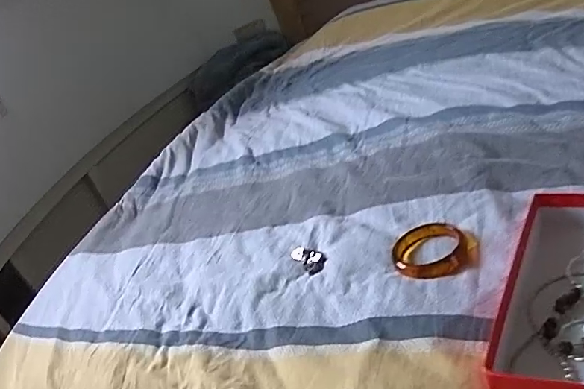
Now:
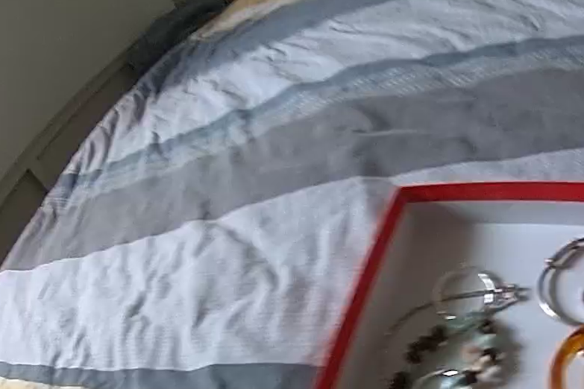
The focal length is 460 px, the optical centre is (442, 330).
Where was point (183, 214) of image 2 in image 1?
[303, 211]
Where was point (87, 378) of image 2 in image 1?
[208, 338]
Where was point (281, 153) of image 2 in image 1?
[402, 169]
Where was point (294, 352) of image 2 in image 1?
[453, 307]
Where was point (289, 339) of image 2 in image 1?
[447, 298]
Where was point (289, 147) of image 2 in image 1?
[410, 165]
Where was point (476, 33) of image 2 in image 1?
[555, 90]
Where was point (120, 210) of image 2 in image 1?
[222, 207]
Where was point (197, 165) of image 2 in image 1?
[308, 174]
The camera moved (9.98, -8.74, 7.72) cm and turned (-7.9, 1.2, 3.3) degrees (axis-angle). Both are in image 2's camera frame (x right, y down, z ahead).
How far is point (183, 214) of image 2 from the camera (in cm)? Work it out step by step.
Match in image 1: (303, 211)
Lens distortion: too large to triangulate
Estimated depth ≈ 46.7 cm
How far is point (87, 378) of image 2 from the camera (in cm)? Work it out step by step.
Match in image 1: (208, 338)
Lens distortion: too large to triangulate
Estimated depth ≈ 36.3 cm
